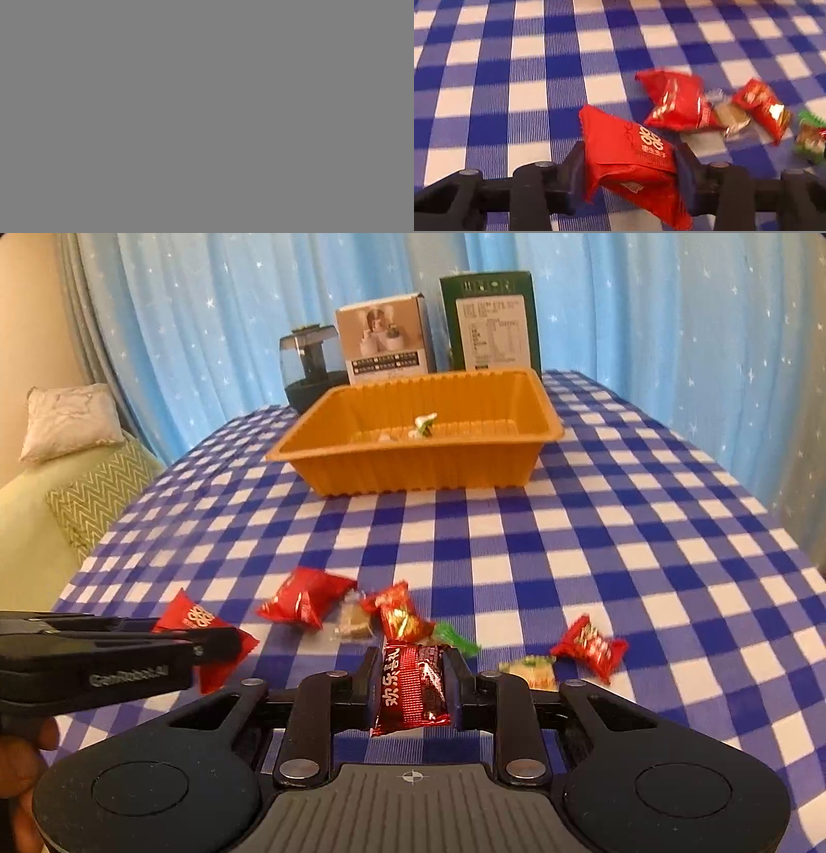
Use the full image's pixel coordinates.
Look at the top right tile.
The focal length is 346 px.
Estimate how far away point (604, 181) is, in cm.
13.2
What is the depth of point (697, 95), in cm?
21.1
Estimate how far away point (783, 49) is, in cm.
30.1
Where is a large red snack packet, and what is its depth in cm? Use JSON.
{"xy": [631, 166], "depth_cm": 13.1}
